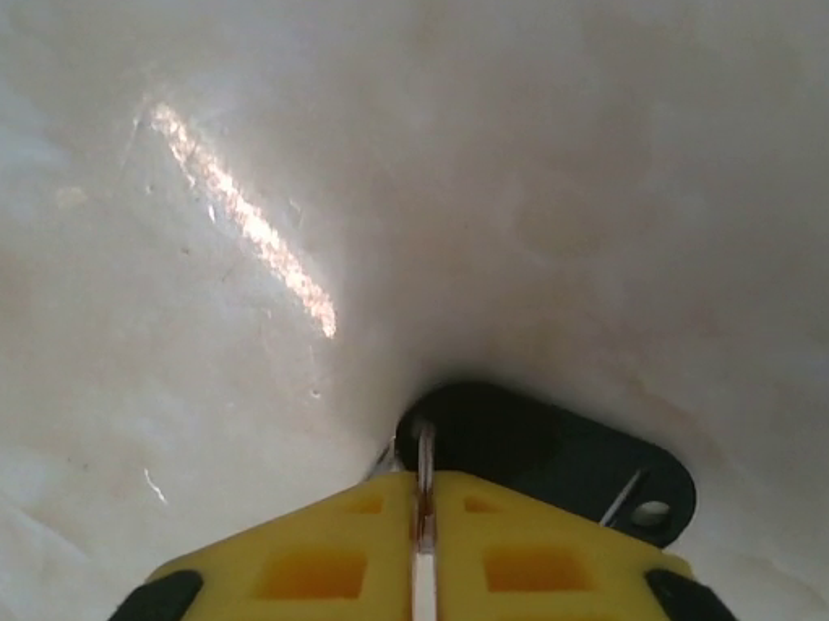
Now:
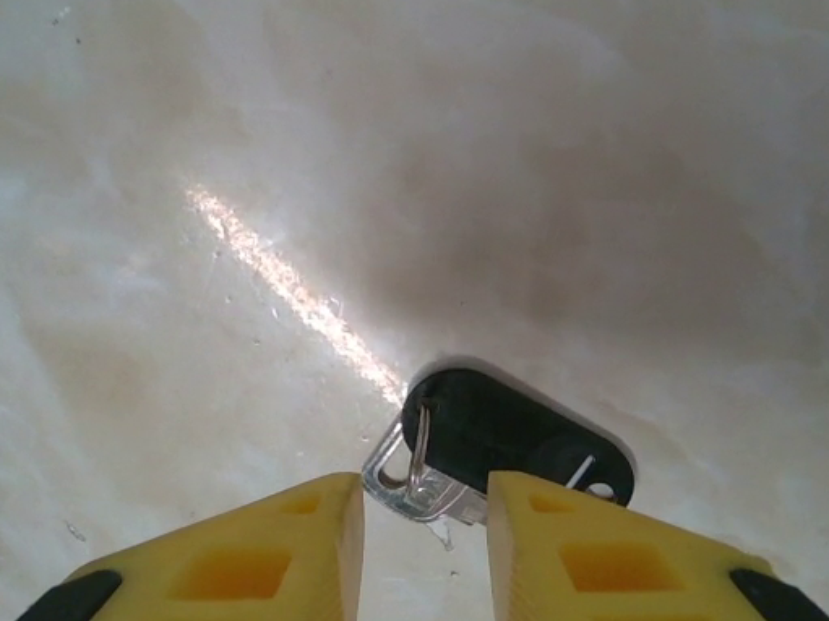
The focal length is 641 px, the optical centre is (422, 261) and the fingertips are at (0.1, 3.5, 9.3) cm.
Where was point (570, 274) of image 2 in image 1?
[616, 203]
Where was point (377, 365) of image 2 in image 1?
[344, 300]
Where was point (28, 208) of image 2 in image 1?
out of view
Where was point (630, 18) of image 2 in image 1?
out of view
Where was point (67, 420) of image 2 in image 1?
out of view
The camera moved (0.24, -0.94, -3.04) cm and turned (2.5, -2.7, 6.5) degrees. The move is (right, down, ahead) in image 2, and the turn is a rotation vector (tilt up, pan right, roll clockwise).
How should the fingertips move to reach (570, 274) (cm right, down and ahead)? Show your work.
Same point in image 1: (616, 203)
Lens distortion: small
With the camera's turn undone = (616, 203) rotated by (-2.5, 2.7, -6.5) degrees = (642, 207)
Shift in x = 642 - 570 = 72 px
Pixels from centre = 642 - 422 = 220 px
Depth = (focal length * move right - pixels from centre * move ahead) / shift = (641 * 0.24 - 220 * (-3.04)) / 72 = (153.84 - (-668.8)) / 72 = 822.64 / 72 = 11.4 cm
Right of the camera = (x - centre x) * depth / focal length = (570 - 422) * 11.4 / 641 = 2.6 cm
Down from the camera = (y - centre y) * depth / focal length = (274 - 261) * 11.4 / 641 = 0.2 cm
Offset = (right, down, depth) - fingertips = (2.6, 0.2, 11.4) - (0.1, 3.5, 9.3) = (2.5, -3.3, 2.1) cm
Between the fingers? no
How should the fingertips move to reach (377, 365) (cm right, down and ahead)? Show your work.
Same point in image 1: (344, 300)
Lens distortion: small
With the camera's turn undone = (344, 300) rotated by (-2.5, 2.7, -6.5) degrees = (381, 335)
Shift in y = 335 - 365 = -30 px
Pixels from centre = 335 - 261 = 74 px
Depth = (focal length * move down - pixels from centre * move ahead) / shift = (641 * (-0.94) - 74 * (-3.04)) / (-30) = (-602.54 - (-224.96)) / (-30) = -377.58 / (-30) = 12.6 cm
Right of the camera = (x - centre x) * depth / focal length = (377 - 422) * 12.6 / 641 = -0.9 cm
Down from the camera = (y - centre y) * depth / focal length = (365 - 261) * 12.6 / 641 = 2.0 cm
Offset = (right, down, depth) - fingertips = (-0.9, 2.0, 12.6) - (0.1, 3.5, 9.3) = (-1.0, -1.5, 3.3) cm
Between the fingers? no
